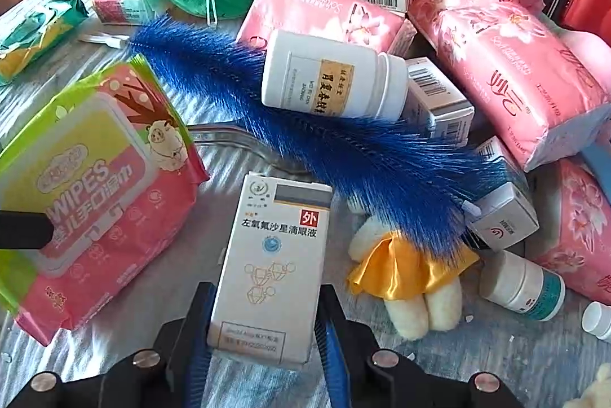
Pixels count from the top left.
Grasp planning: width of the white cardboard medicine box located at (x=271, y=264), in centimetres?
Looks like 3.1 centimetres.
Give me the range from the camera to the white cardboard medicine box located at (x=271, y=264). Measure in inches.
It's 4.2 inches away.
